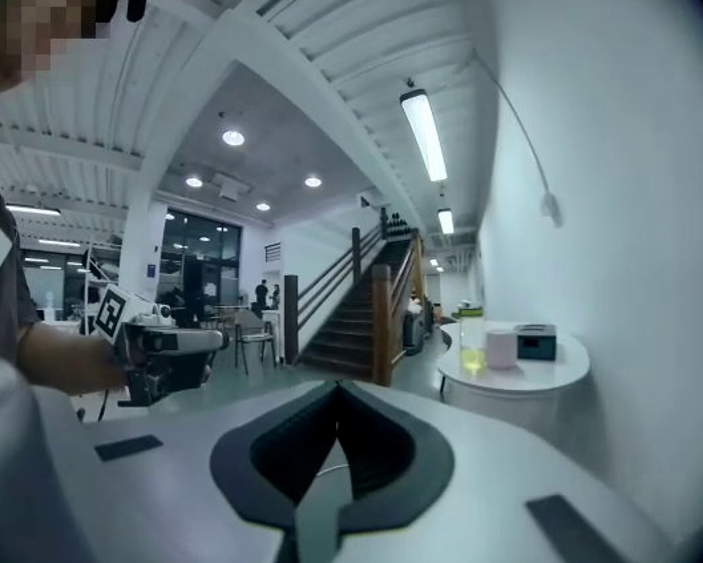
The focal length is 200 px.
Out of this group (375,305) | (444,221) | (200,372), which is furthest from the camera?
(444,221)

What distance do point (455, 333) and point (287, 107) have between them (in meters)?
4.839

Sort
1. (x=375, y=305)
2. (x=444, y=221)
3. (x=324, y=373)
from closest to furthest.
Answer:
(x=375, y=305) < (x=324, y=373) < (x=444, y=221)

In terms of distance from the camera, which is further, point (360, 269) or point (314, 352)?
point (360, 269)

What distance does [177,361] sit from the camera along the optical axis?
0.186 meters

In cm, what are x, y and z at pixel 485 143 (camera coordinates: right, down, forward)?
(138.0, -138.6, 160.9)

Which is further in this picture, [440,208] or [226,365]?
[440,208]

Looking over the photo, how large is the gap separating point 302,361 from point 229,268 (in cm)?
513.0

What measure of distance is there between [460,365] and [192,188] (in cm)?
833.6

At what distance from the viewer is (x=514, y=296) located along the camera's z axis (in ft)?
5.095

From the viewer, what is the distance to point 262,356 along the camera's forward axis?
2805mm

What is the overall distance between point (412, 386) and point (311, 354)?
1.512 m

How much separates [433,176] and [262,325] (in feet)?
9.929

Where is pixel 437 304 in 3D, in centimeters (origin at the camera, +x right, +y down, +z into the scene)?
(267.7, 69.6, 599.8)

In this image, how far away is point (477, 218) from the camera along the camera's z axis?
364.6 cm

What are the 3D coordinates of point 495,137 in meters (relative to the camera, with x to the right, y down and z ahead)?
(1.208, -1.177, 1.273)

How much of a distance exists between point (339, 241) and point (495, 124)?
3506mm

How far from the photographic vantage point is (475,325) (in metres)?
0.501

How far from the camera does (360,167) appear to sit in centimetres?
208.9

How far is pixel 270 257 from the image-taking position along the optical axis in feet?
23.019

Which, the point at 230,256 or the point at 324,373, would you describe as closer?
the point at 324,373

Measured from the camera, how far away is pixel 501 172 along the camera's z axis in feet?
4.572

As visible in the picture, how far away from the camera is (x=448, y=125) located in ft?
5.476
